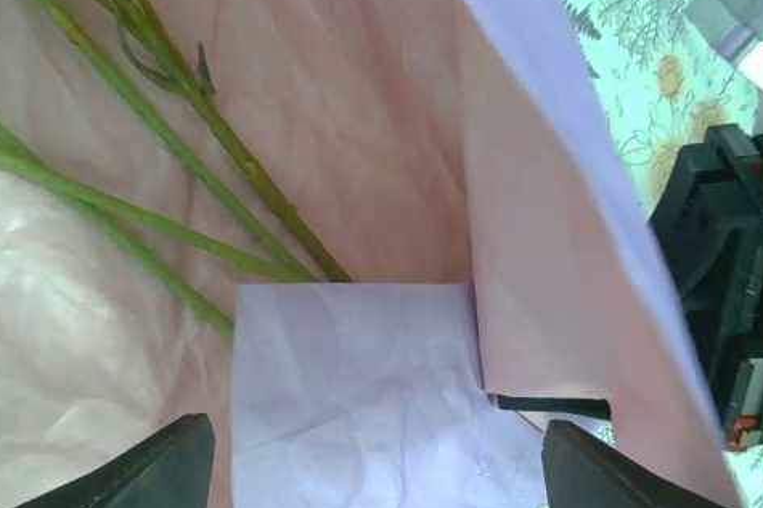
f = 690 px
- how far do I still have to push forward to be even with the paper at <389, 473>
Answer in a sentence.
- The paper at <389, 473> lies ahead of the gripper tips, along the gripper axis, by 5.0 cm.
